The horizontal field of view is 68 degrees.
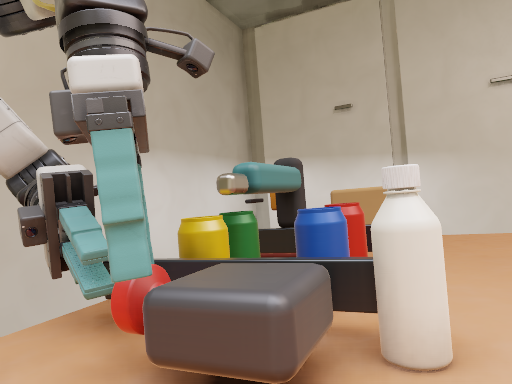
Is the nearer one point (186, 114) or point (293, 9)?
point (186, 114)

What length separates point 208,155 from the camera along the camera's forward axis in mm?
3307

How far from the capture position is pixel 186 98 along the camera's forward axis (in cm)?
307.4

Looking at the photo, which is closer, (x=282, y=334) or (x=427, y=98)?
(x=282, y=334)

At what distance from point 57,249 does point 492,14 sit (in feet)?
11.612

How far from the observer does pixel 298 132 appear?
3605 millimetres

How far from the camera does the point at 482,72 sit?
9.732 ft

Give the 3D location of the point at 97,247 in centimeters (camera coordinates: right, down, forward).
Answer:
(-12.9, 4.5, 31.0)

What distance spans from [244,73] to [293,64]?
2.253ft

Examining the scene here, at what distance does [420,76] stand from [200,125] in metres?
1.868

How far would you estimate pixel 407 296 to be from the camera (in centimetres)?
25.7

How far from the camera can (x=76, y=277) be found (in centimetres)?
33.3

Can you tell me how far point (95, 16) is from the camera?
11.25 inches

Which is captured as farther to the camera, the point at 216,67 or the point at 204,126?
the point at 216,67

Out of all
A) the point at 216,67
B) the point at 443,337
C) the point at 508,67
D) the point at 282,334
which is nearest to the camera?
the point at 282,334

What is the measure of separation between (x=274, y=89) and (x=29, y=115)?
2.330m

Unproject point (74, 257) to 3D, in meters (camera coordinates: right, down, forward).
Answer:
(-0.170, 0.061, 0.358)

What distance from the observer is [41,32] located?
6.383ft

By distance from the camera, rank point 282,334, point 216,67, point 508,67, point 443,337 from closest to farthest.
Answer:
1. point 282,334
2. point 443,337
3. point 508,67
4. point 216,67

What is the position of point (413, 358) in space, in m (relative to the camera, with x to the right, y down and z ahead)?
(0.106, 0.112, 0.256)

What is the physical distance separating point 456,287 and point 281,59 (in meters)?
3.493

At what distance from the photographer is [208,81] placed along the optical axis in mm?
3407

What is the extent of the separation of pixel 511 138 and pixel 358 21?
5.158 feet
